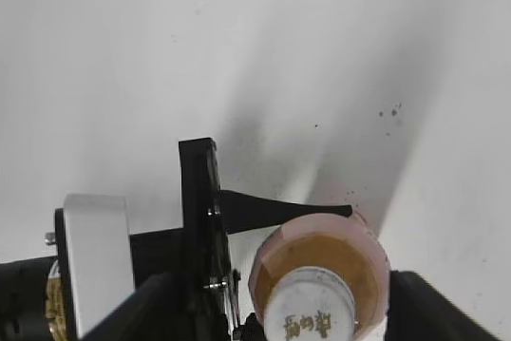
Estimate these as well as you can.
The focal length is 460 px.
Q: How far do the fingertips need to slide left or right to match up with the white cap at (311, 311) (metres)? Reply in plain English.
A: 0.01 metres to the right to line up with the white cap at (311, 311).
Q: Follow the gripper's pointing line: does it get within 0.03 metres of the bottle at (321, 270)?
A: Yes
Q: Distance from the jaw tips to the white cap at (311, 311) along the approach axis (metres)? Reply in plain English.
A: I'd say 0.02 metres.
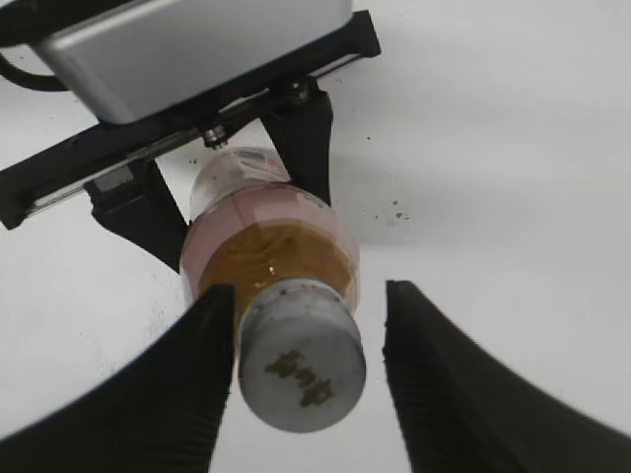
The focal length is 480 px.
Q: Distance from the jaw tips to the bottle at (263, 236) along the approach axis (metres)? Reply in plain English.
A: I'd say 0.03 metres.
